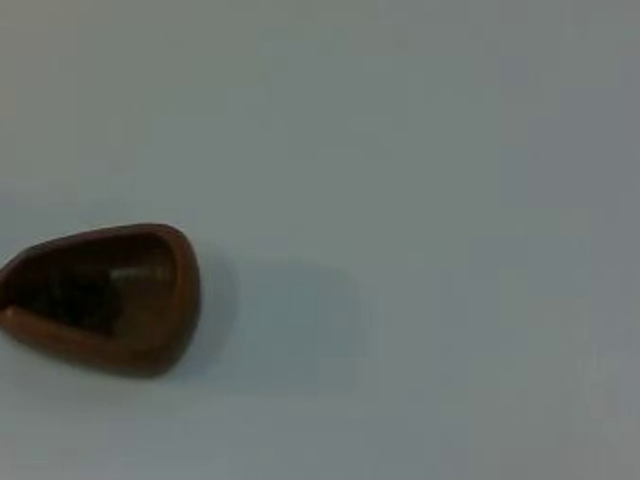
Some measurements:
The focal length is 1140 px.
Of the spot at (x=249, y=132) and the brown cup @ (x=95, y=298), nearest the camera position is the brown cup @ (x=95, y=298).
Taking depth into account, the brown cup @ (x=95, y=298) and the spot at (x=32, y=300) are one inch apart.
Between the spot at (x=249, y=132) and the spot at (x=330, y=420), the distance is seven inches.
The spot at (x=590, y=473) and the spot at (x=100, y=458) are eight inches apart.
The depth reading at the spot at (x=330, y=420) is eighteen inches.
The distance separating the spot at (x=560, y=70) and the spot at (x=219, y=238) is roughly eight inches.
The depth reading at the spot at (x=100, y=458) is eighteen inches.
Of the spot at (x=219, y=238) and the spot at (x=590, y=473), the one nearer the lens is the spot at (x=590, y=473).
